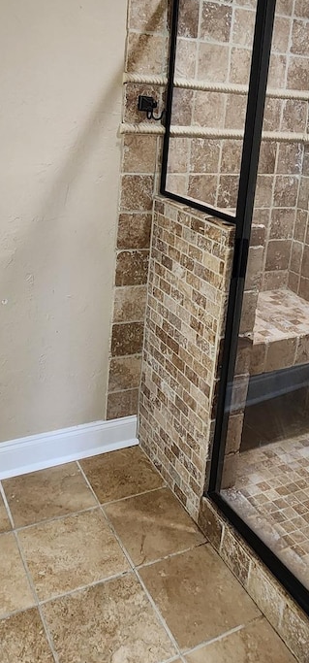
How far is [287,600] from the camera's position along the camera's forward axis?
1675 mm

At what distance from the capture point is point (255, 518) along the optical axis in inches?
76.5

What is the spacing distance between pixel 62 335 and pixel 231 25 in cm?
139

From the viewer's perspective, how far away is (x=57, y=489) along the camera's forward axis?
2236mm

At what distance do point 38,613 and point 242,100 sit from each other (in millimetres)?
1758

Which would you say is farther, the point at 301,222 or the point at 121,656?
the point at 301,222

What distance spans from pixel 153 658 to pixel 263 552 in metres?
0.41

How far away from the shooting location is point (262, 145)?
67.0 inches

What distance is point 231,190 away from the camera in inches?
81.0

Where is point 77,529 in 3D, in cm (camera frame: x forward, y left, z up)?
(206, 26, -64)

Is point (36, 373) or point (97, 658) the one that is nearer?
point (97, 658)

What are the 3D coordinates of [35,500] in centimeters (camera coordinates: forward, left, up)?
(218, 43, -58)

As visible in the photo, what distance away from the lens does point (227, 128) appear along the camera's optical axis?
200 cm

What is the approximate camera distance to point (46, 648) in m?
1.68

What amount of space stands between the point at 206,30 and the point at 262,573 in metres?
1.85

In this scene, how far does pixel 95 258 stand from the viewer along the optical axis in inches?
83.5

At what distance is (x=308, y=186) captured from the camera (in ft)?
7.29

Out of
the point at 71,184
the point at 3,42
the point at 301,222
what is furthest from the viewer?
the point at 301,222

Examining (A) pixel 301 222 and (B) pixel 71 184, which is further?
(A) pixel 301 222

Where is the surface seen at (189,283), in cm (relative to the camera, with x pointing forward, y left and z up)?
(195, -13, 19)

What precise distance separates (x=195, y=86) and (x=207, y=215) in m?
0.56

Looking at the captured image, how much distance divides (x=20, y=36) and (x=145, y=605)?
1822 millimetres

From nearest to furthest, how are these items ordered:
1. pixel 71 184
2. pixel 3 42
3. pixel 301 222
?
pixel 3 42 < pixel 71 184 < pixel 301 222
